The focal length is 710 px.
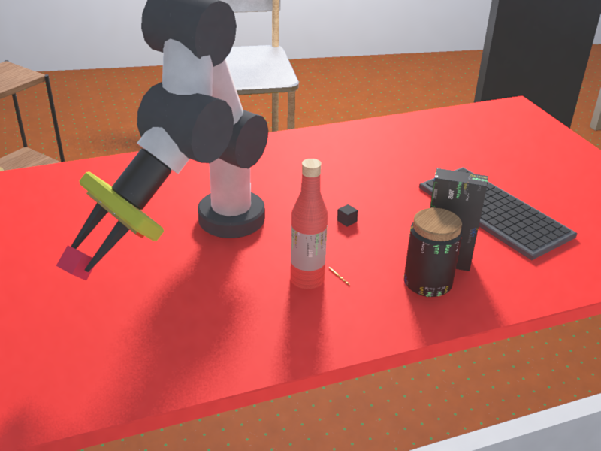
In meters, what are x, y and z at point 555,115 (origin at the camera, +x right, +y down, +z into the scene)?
(0.917, -0.396, 2.542)

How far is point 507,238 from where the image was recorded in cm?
132.9

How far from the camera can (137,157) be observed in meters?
1.048

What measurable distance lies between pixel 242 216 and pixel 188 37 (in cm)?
39.5

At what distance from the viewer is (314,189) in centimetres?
111.8

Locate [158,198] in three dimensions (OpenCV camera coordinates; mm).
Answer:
(-290, -54, 1439)

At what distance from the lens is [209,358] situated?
3.524 feet

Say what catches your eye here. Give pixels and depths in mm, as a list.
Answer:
- cube (347, 215): 1356 mm
- jar (433, 252): 1145 mm

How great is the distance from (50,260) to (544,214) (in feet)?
3.092

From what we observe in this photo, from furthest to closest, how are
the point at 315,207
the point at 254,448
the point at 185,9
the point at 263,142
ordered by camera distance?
the point at 254,448
the point at 263,142
the point at 315,207
the point at 185,9

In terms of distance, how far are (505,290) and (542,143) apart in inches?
23.22

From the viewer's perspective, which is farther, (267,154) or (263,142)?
(267,154)

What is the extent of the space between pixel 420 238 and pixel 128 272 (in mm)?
510

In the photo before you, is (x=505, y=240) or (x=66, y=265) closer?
(x=66, y=265)

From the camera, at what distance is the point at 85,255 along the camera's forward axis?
1040 mm

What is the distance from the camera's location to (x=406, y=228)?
137.3cm

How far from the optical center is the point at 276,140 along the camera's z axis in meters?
1.656

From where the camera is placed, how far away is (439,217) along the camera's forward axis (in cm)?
116.6
